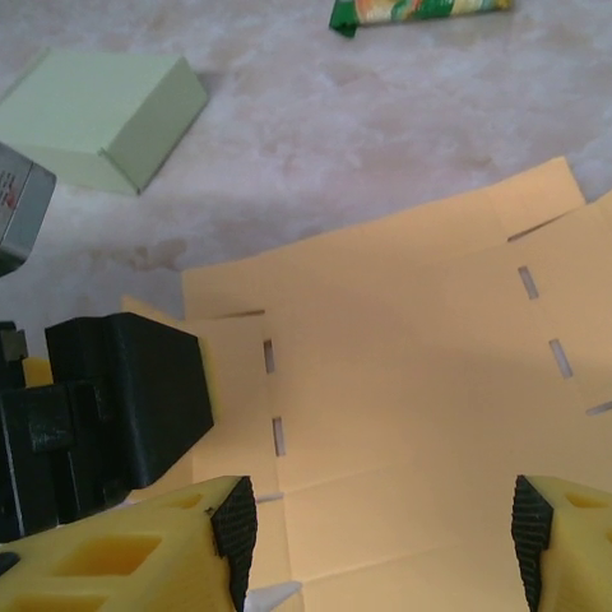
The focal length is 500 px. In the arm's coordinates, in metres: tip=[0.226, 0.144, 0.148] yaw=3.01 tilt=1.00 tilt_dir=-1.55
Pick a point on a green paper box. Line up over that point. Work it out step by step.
Green paper box: at (98, 117)
Where the gripper would land: (455, 559)
Offset right in the picture ≈ -0.228 m
Offset up in the picture ≈ 0.285 m
Picture right, in the arm's axes = (cos(yaw), sin(yaw)) = (cos(3.01), sin(3.01)) = (-0.991, 0.131)
Picture up, in the arm's axes = (-sin(yaw), cos(yaw)) = (-0.131, -0.991)
Move = offset right * picture right + offset up * picture up = -0.228 * (-0.991, 0.131) + 0.285 * (-0.131, -0.991) = (0.189, -0.312) m
Target = tip + move = (0.226, 0.144) + (0.189, -0.312) = (0.415, -0.168) m
Distance to move = sqrt(0.189^2 + (-0.312)^2) = 0.365 m
Lined up to begin with (within 0.02 m)? 0.365 >= 0.02, so no
